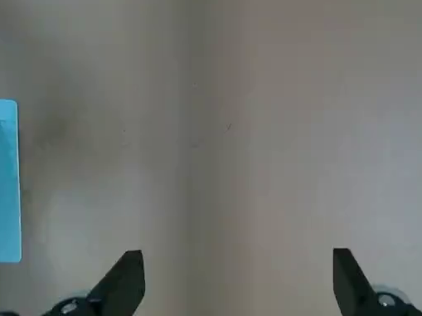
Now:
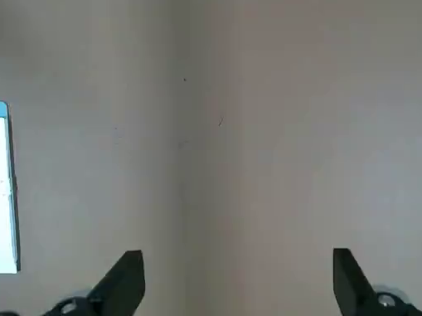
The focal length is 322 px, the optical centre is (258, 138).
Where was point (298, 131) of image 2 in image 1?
[305, 136]
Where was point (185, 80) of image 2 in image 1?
[194, 83]
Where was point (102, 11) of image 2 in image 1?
[114, 13]
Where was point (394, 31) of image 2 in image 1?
[401, 41]
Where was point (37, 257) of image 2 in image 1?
[42, 255]
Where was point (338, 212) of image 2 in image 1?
[342, 217]
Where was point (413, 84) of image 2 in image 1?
[418, 92]
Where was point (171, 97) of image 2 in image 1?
[179, 100]
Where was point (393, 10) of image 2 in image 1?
[401, 19]
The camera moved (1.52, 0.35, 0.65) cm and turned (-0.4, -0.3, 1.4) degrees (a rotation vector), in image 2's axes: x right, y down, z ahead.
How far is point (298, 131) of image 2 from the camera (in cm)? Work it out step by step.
Same point in image 1: (305, 136)
Lens distortion: small
Without the rotation = (305, 136) rotated by (0.4, 0.3, -1.4) degrees = (307, 133)
Disparity in x = 307 − 298 = 9 px, too small to triangulate
Estimated depth ≈ 58.7 cm
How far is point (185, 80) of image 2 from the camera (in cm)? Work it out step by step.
Same point in image 1: (194, 83)
Lens distortion: small
Without the rotation = (194, 83) rotated by (0.4, 0.3, -1.4) degrees = (194, 82)
Disparity in x = 194 − 185 = 9 px, too small to triangulate
Estimated depth ≈ 57.6 cm
